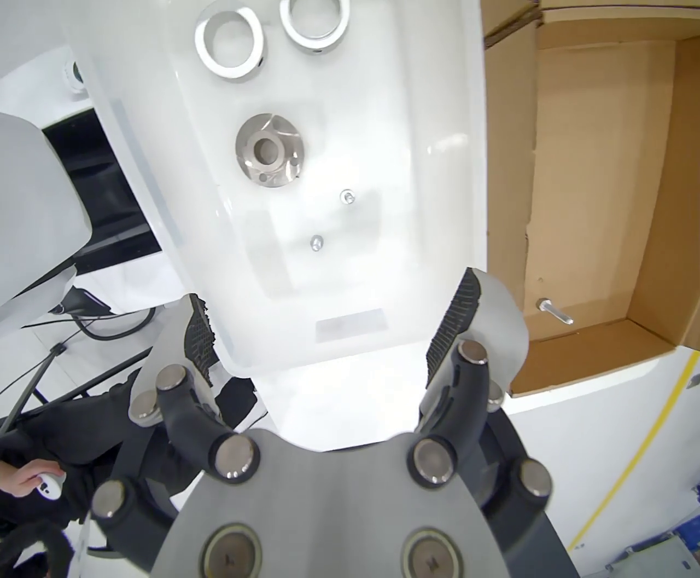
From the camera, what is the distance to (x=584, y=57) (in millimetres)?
189

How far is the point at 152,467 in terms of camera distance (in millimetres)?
72

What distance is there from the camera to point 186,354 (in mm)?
90

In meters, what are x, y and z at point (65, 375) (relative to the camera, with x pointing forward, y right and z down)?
(1.215, -1.290, 0.455)

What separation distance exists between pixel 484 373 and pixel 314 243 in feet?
0.645

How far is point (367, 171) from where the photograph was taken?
0.228 metres

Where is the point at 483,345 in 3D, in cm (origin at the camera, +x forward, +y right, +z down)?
(8.6, 5.1, 2.2)

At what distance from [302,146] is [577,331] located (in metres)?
0.391

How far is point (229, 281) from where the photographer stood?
0.274 meters

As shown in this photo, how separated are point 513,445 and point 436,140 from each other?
0.742ft

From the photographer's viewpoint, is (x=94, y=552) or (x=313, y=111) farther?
(x=94, y=552)

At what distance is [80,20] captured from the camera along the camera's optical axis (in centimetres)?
11.9

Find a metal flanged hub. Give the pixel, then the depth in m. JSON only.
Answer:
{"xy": [268, 150], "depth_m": 0.204}

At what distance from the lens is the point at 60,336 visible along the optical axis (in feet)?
3.648

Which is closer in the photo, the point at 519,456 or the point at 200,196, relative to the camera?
the point at 519,456

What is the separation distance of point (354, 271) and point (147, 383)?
0.209 m

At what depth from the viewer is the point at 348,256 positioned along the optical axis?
0.264 meters

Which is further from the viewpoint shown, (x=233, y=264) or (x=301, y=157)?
(x=233, y=264)
